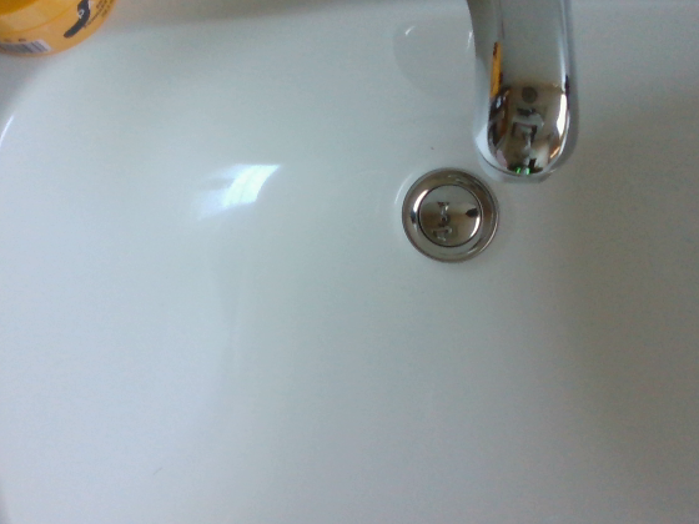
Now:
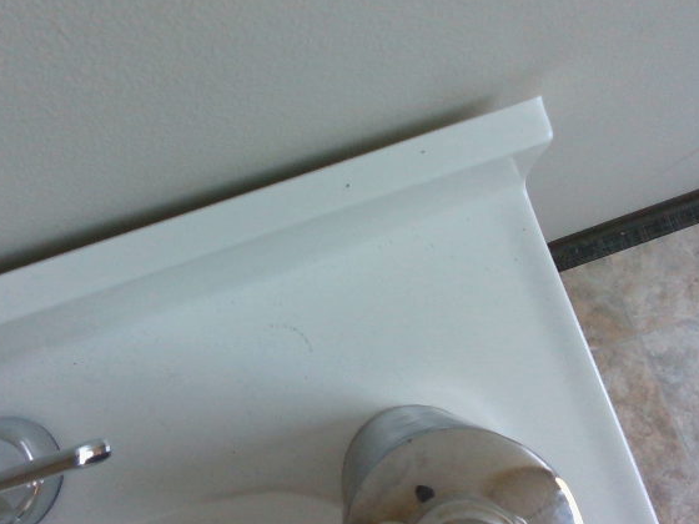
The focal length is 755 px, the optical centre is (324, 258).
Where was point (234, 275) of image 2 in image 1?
out of view
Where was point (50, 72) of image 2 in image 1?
out of view
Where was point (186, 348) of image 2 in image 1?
out of view
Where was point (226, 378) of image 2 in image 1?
out of view
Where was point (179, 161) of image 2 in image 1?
out of view
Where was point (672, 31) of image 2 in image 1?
out of view
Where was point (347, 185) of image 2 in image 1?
out of view
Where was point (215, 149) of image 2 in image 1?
out of view
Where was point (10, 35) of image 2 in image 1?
out of view
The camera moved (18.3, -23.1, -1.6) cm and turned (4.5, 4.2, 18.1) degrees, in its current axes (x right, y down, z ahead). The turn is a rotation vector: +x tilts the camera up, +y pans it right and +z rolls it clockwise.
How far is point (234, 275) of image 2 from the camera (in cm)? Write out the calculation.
Same point in image 1: out of view, so can't triangulate
Depth ≈ 33.4 cm
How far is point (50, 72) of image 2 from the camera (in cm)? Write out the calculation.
Same point in image 1: out of view, so can't triangulate
Depth ≈ 17.6 cm
